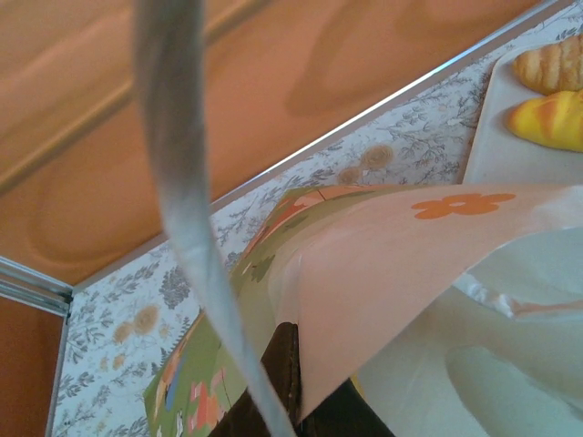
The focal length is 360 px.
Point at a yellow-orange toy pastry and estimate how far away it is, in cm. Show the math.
Pixel: (549, 120)
Endpoints: (544, 96), (544, 145)
Size in the image = 145 - 96 = 49 px
Physical size ~ 4.5 cm
Depth = focal length * physical size / size in the image = 360 * 4.5 / 49 = 33.1 cm
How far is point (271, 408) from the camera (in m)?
0.055
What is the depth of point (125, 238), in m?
0.564
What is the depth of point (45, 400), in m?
0.516
